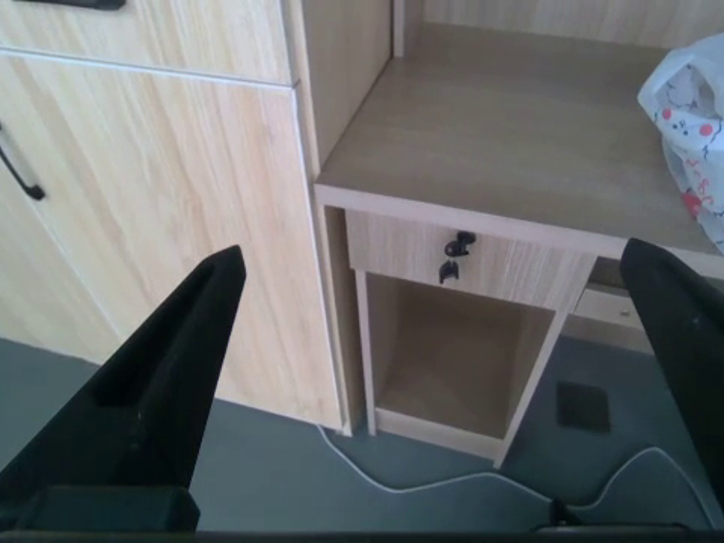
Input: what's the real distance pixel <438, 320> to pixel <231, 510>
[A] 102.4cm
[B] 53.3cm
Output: B
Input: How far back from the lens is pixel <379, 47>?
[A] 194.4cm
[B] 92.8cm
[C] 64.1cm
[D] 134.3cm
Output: C
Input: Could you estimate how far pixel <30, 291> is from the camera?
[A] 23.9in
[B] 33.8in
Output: B
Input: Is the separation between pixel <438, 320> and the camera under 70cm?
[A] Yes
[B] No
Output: B
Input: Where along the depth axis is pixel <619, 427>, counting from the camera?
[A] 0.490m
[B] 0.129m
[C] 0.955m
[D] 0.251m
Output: C
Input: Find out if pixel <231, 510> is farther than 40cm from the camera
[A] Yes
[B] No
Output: A
